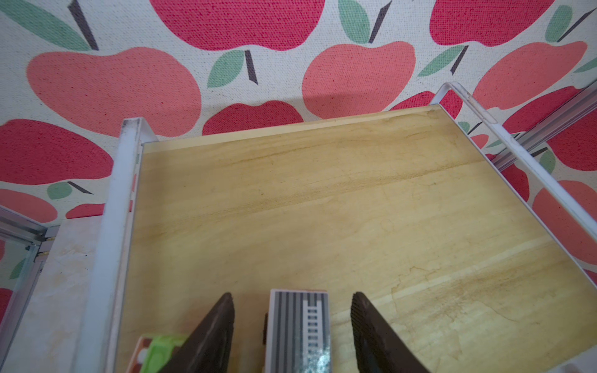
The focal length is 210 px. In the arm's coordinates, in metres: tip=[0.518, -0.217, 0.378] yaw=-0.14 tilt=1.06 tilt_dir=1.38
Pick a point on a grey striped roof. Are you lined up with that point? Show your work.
Grey striped roof: at (300, 326)
Where the gripper would land if it went straight down: (294, 300)
Offset right in the picture ~ 0.000 m
Offset up in the picture ~ -0.009 m
Picture right, in the arm's axes = (cos(yaw), sin(yaw)) = (cos(-0.14), sin(-0.14)) = (0.990, -0.140)
Picture up, in the arm's axes = (-sin(yaw), cos(yaw)) = (0.140, 0.990)
Move = offset right * picture right + offset up * picture up = 0.000 * (0.990, -0.140) + (-0.009) * (0.140, 0.990) = (-0.001, -0.009) m
Goal = tip + move = (0.518, -0.217) + (-0.001, -0.009) = (0.517, -0.226) m
Distance to move = sqrt((-0.001)**2 + (-0.009)**2) = 0.009 m
Lined up (within 0.02 m)? 0.009 < 0.02, so yes
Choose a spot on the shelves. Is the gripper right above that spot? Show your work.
Shelves: at (323, 193)
Where the gripper would land if it went straight down: (294, 300)
Offset right in the picture ~ 0.024 m
Offset up in the picture ~ 0.069 m
Picture right, in the arm's axes = (cos(yaw), sin(yaw)) = (cos(-0.14), sin(-0.14)) = (0.990, -0.140)
Picture up, in the arm's axes = (-sin(yaw), cos(yaw)) = (0.140, 0.990)
Move = offset right * picture right + offset up * picture up = 0.024 * (0.990, -0.140) + 0.069 * (0.140, 0.990) = (0.033, 0.065) m
Goal = tip + move = (0.518, -0.217) + (0.033, 0.065) = (0.551, -0.152) m
Distance to move = sqrt(0.033**2 + 0.065**2) = 0.073 m
Lined up (within 0.02 m)? 0.073 >= 0.02, so no
